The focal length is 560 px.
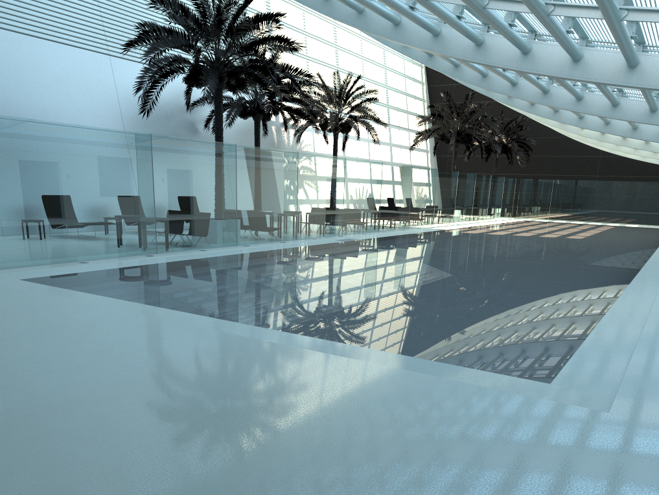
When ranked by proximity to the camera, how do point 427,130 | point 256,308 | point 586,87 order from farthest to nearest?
1. point 427,130
2. point 586,87
3. point 256,308

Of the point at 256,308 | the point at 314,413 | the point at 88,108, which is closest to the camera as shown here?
the point at 314,413

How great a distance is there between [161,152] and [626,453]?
39.4 ft

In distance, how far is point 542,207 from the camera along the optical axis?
131 feet

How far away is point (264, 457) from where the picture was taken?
3.36 meters

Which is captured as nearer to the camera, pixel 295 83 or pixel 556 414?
pixel 556 414

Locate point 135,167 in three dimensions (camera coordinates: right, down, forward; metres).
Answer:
(-4.24, -1.72, 12.90)

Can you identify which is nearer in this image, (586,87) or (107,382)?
(107,382)

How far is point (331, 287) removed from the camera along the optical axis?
9936mm

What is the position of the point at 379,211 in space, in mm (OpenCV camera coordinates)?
(1969, -1388, 22968)

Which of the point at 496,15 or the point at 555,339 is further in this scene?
the point at 496,15

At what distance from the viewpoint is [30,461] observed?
10.5ft

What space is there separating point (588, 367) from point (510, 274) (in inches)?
275

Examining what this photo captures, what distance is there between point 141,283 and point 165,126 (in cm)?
1386

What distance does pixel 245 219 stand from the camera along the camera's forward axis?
53.0 ft

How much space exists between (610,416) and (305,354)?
2817 millimetres

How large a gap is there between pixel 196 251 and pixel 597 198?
31777mm

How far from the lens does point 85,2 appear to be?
800 inches

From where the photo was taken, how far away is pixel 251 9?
2797 centimetres

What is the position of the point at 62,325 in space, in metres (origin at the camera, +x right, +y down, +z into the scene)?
(-3.08, 0.90, 6.46)

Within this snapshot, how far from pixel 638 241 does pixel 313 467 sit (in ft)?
78.1

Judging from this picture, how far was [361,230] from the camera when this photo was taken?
21.9m

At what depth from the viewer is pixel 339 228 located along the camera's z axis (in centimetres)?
2049
